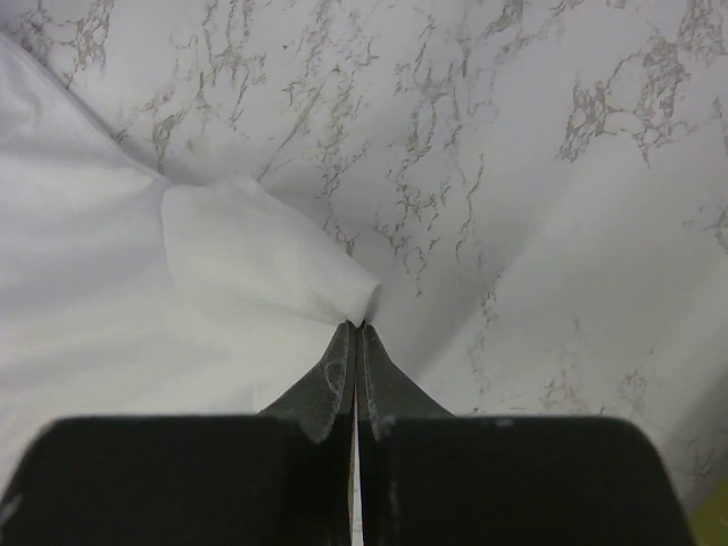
<question>Find the distance between the spot at (637, 313) and the camera.</question>
<answer>Roughly 279 mm.</answer>
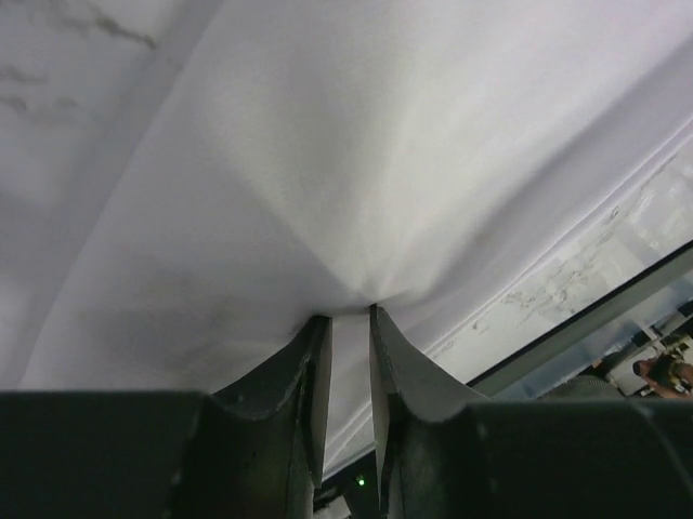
<question>Find the distance between the spot at (347, 463) and the camera.</question>
<answer>Roughly 431 mm.</answer>
